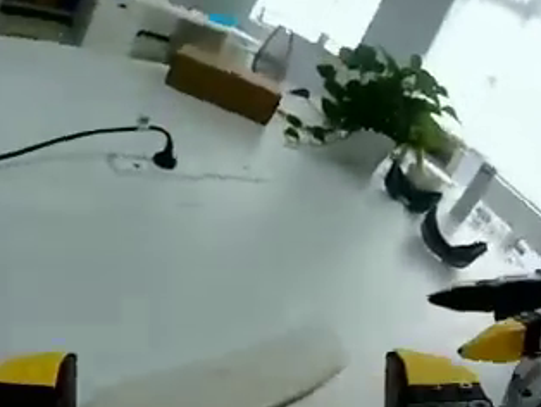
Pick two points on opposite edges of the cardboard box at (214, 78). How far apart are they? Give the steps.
Actual size ≈ 29.5 cm
Edge pixels: (173, 62), (278, 105)
Size in the image = √((278 - 173)² + (105 - 62)²) = 113 px
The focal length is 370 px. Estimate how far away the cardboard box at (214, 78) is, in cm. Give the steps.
Depth = focal length × actual size / size in the image = 370 × 29.5 / 113 = 96.6 cm
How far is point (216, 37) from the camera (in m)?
3.29
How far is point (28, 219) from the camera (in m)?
0.34
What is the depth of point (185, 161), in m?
0.60
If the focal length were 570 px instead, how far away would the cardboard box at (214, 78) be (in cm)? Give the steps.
Depth = focal length × actual size / size in the image = 570 × 29.5 / 113 = 148.8 cm
